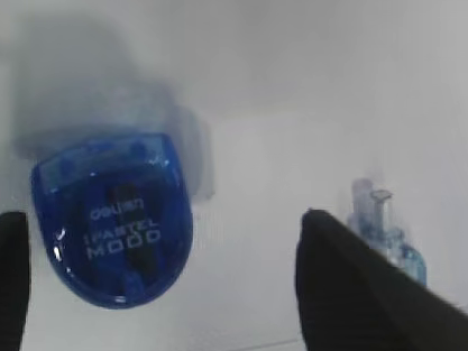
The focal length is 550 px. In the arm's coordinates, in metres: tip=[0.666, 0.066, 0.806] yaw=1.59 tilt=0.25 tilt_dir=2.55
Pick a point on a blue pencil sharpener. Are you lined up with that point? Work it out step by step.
Blue pencil sharpener: pixel (115, 237)
Spot straight below the gripper: (159, 234)
Gap right in the image ~ -0.011 m
Gap up in the image ~ 0.000 m
Image right, in the arm's axes = (cos(yaw), sin(yaw)) = (cos(1.59), sin(1.59)) = (-0.019, 1.000)
Image up, in the arm's axes = (-sin(yaw), cos(yaw)) = (-1.000, -0.019)
Move = gap right * image right + gap up * image up = -0.011 * (-0.019, 1.000) + 0.000 * (-1.000, -0.019) = (0.000, -0.011) m
Target = tip + move = (0.666, 0.066) + (0.000, -0.011) = (0.666, 0.055) m
Length of the move = sqrt(0.000**2 + (-0.011)**2) = 0.011 m
Lined up (within 0.02 m)? 0.011 < 0.02, so yes
